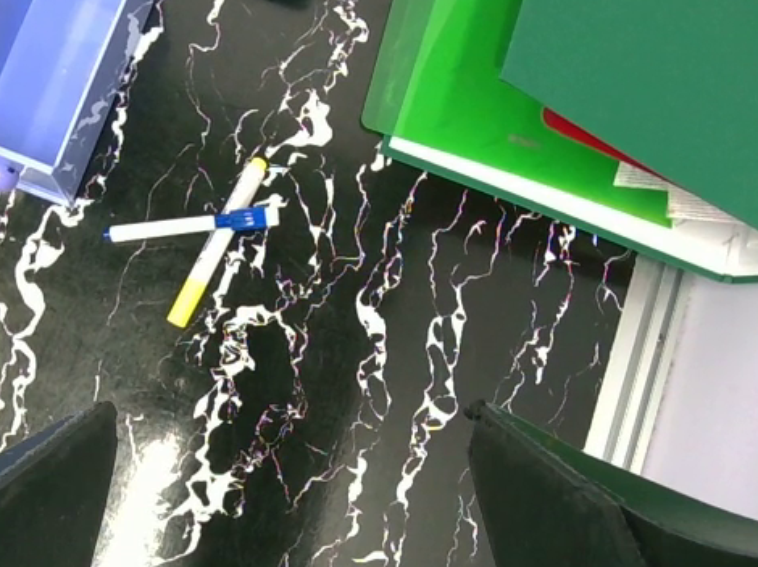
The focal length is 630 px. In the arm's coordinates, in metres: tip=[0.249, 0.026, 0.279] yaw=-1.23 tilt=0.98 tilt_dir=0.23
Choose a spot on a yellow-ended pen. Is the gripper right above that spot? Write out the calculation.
Yellow-ended pen: pixel (254, 173)
Spot straight below the gripper: (228, 404)
Error right in the picture ~ 0.016 m
Error up in the picture ~ 0.153 m
Picture right, in the arm's axes = (cos(yaw), sin(yaw)) = (cos(-1.23), sin(-1.23)) = (0.334, -0.942)
Picture up, in the arm's axes = (-sin(yaw), cos(yaw)) = (0.942, 0.334)
Move = error right * picture right + error up * picture up = 0.016 * (0.334, -0.942) + 0.153 * (0.942, 0.334) = (0.149, 0.036) m
New position = tip + move = (0.249, 0.026) + (0.149, 0.036) = (0.398, 0.062) m
Length of the move = sqrt(0.149**2 + 0.036**2) = 0.153 m
Lined up (within 0.02 m)? 0.153 >= 0.02, so no
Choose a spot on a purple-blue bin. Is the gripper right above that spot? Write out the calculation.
Purple-blue bin: pixel (24, 84)
Spot straight below the gripper: (228, 404)
Error right in the picture ~ -0.132 m
Error up in the picture ~ 0.206 m
Picture right, in the arm's axes = (cos(yaw), sin(yaw)) = (cos(-1.23), sin(-1.23)) = (0.334, -0.942)
Picture up, in the arm's axes = (-sin(yaw), cos(yaw)) = (0.942, 0.334)
Move = error right * picture right + error up * picture up = -0.132 * (0.334, -0.942) + 0.206 * (0.942, 0.334) = (0.150, 0.193) m
New position = tip + move = (0.249, 0.026) + (0.150, 0.193) = (0.399, 0.219) m
Length of the move = sqrt(0.150**2 + 0.193**2) = 0.244 m
Lined up (within 0.02 m)? 0.244 >= 0.02, so no
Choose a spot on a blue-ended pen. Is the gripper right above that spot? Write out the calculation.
Blue-ended pen: pixel (258, 218)
Spot straight below the gripper: (228, 404)
Error right in the picture ~ 0.017 m
Error up in the picture ~ 0.117 m
Picture right, in the arm's axes = (cos(yaw), sin(yaw)) = (cos(-1.23), sin(-1.23)) = (0.334, -0.942)
Picture up, in the arm's axes = (-sin(yaw), cos(yaw)) = (0.942, 0.334)
Move = error right * picture right + error up * picture up = 0.017 * (0.334, -0.942) + 0.117 * (0.942, 0.334) = (0.116, 0.023) m
New position = tip + move = (0.249, 0.026) + (0.116, 0.023) = (0.365, 0.049) m
Length of the move = sqrt(0.116**2 + 0.023**2) = 0.118 m
Lined up (within 0.02 m)? 0.118 >= 0.02, so no
